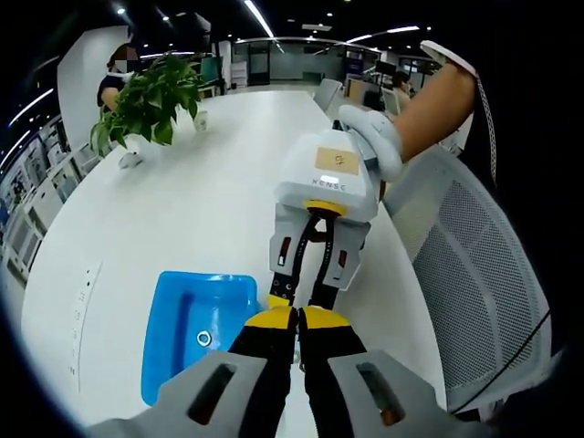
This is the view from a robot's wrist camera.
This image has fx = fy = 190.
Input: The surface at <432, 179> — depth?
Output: About 28.2cm from the camera.
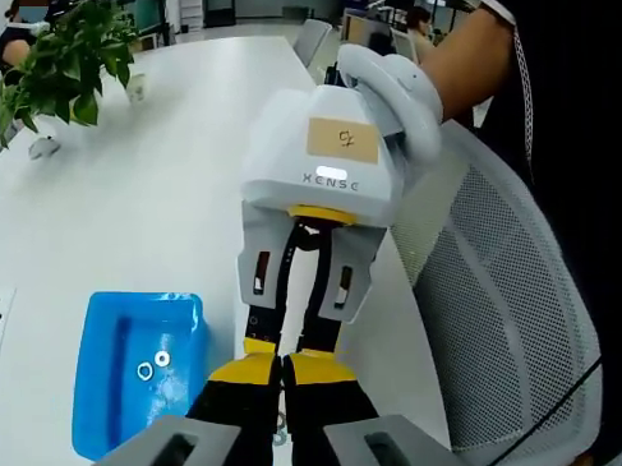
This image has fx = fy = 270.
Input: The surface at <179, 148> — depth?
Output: About 44.0cm from the camera.
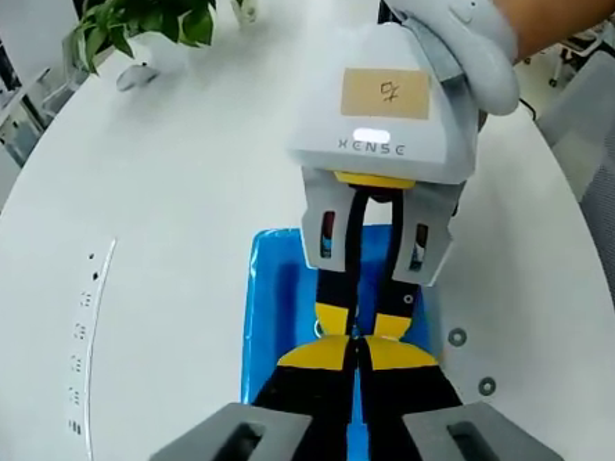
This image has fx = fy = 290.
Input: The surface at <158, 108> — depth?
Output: About 45.2cm from the camera.
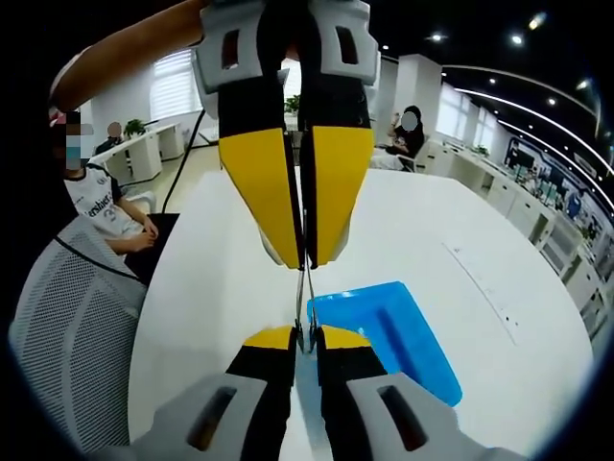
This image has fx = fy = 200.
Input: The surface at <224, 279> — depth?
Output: About 27.3cm from the camera.
